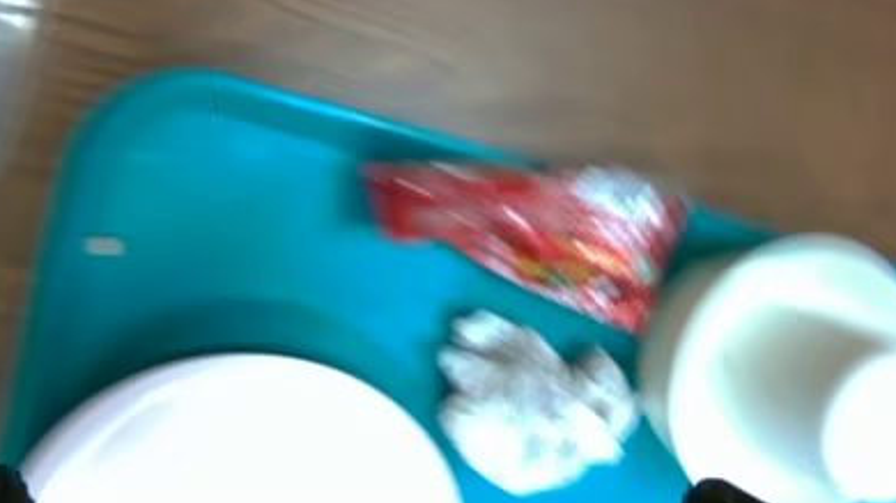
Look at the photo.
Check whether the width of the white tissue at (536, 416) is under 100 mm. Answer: yes
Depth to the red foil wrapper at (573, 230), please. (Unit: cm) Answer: 30
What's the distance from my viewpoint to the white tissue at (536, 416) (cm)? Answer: 31
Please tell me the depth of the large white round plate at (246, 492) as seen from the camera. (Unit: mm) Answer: 307
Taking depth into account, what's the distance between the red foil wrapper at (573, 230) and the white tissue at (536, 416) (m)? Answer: 0.08
